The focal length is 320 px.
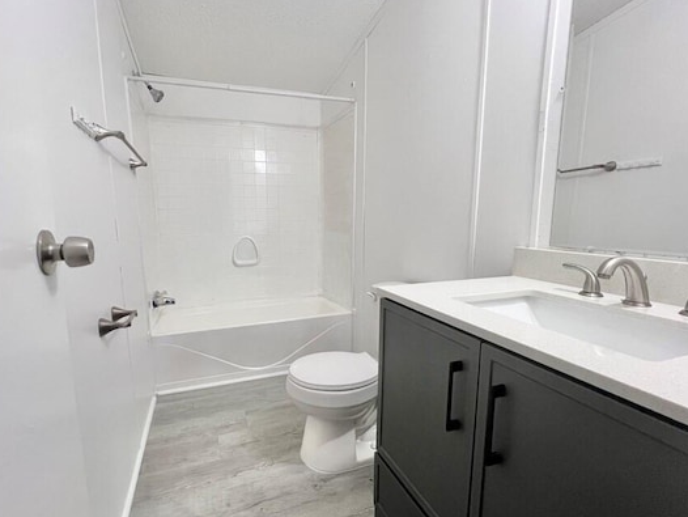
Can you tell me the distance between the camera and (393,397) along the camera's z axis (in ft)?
3.33

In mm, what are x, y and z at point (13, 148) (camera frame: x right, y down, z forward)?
(-525, -174, 468)

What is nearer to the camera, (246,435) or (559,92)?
(559,92)

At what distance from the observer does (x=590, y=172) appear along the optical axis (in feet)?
3.77

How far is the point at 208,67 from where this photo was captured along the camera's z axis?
7.86 ft

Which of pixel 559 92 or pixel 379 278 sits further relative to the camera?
pixel 379 278

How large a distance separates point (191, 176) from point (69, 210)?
213cm

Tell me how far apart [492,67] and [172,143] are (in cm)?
249

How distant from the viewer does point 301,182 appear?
317cm

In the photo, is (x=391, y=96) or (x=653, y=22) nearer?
(x=653, y=22)

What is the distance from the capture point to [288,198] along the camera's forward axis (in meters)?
3.13

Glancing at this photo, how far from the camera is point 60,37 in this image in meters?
0.83

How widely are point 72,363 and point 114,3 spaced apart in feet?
5.85

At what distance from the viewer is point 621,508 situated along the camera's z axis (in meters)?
0.47

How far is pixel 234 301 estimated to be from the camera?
302cm

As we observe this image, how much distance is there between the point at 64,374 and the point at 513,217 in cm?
146

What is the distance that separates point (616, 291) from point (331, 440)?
122cm

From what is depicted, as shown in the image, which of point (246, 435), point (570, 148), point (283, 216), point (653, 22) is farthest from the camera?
point (283, 216)

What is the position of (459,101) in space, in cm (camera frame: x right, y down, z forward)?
(47, -65, 142)

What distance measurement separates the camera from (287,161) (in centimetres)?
310

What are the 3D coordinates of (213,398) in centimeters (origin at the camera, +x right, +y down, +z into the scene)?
(-87, 93, 203)

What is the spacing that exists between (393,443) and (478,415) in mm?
425

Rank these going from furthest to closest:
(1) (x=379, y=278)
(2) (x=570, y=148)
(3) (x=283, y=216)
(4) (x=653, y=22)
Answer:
(3) (x=283, y=216) > (1) (x=379, y=278) > (2) (x=570, y=148) > (4) (x=653, y=22)
